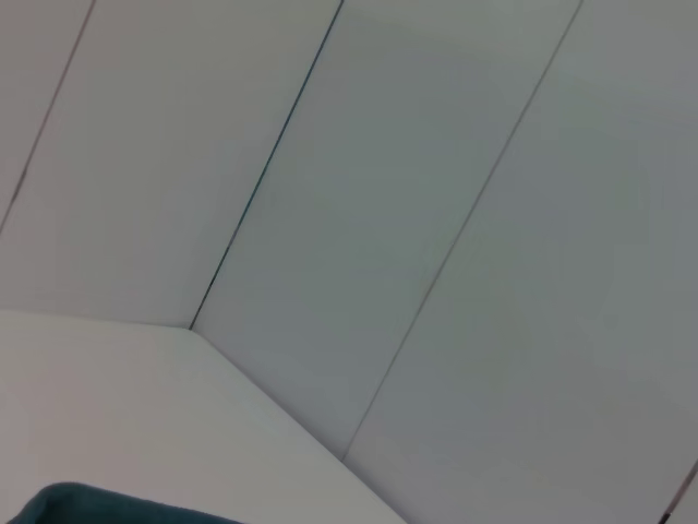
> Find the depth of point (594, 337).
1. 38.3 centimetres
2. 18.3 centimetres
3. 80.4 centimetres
3
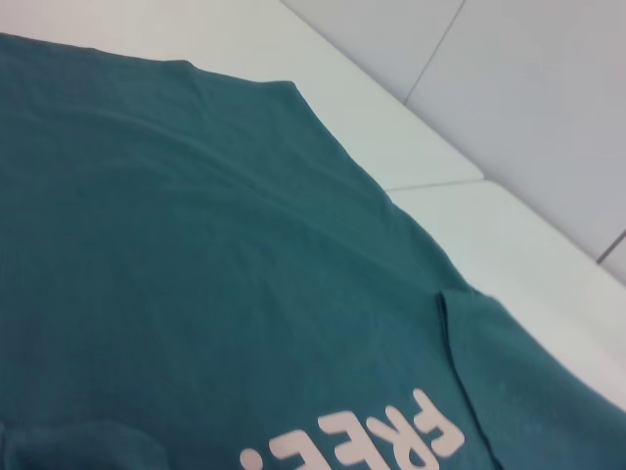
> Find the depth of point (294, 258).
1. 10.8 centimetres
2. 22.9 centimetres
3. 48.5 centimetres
3
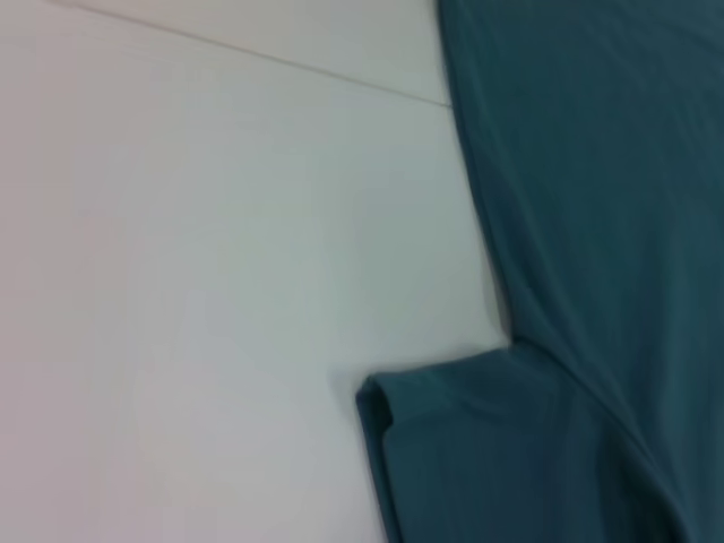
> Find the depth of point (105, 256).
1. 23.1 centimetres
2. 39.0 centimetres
1
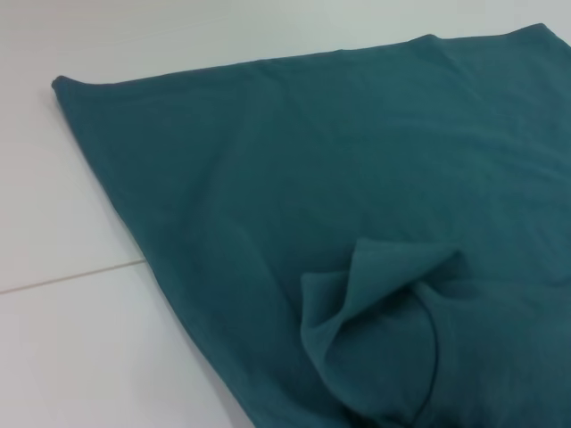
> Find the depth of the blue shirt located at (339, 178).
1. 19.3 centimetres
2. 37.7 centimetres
2
